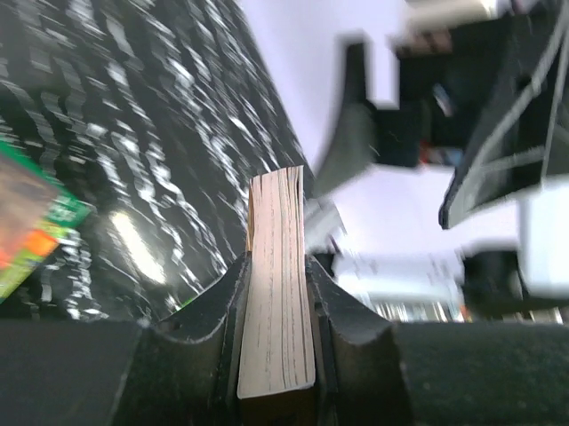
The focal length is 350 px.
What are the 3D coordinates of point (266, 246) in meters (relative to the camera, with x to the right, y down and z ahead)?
(-0.008, 0.012, 0.136)

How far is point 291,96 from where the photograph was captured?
0.833 meters

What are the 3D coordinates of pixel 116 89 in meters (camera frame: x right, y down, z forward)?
(-0.251, -0.188, 0.509)

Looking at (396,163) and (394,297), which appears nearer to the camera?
(396,163)

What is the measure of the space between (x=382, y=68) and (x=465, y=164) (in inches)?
24.33

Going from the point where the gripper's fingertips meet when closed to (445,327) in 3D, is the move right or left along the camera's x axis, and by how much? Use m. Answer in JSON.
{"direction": "right", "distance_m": 0.018}

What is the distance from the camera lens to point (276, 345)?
0.098m

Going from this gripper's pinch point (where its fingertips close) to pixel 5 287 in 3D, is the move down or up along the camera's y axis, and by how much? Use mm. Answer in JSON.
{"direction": "down", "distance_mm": 53}

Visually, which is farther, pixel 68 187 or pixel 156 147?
pixel 156 147

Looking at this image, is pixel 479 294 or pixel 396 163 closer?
pixel 396 163

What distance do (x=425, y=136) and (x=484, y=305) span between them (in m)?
0.315

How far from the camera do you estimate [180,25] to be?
631 millimetres

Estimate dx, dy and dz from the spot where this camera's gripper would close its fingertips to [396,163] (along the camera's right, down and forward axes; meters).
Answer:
(0.088, -0.060, 0.120)

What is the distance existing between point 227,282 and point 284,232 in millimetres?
37

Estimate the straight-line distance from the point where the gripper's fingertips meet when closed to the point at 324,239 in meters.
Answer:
0.708

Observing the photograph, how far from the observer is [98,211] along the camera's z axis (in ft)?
1.492

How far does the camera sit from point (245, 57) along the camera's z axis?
762 mm

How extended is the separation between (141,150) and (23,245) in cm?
22.0

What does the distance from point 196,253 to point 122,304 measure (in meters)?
0.140

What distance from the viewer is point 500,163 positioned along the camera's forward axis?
0.187 m

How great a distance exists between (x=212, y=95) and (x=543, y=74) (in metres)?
0.581

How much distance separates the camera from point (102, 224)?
45.7 centimetres

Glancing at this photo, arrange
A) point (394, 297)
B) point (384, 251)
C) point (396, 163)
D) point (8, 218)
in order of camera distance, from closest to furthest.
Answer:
1. point (396, 163)
2. point (8, 218)
3. point (394, 297)
4. point (384, 251)

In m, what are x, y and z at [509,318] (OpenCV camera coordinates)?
(0.293, 0.134, 0.449)

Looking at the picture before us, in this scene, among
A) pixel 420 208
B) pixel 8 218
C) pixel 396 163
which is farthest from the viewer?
pixel 420 208

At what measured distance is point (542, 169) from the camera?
0.196m

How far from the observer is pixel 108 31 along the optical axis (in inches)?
20.42
